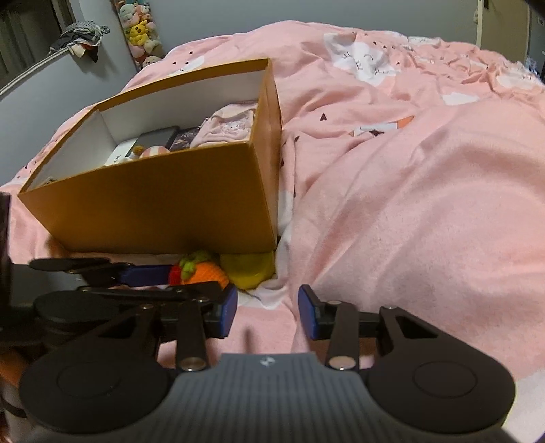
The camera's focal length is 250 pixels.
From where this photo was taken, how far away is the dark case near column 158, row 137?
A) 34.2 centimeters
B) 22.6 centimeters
A)
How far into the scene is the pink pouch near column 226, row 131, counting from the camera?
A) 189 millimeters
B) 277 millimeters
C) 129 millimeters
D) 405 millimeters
B)
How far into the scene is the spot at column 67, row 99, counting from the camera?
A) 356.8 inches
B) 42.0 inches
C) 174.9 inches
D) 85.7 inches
B)
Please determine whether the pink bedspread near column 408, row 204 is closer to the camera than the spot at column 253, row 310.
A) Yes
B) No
A)
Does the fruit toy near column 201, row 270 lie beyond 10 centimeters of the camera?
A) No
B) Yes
B)
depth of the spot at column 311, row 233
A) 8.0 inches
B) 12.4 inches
A)
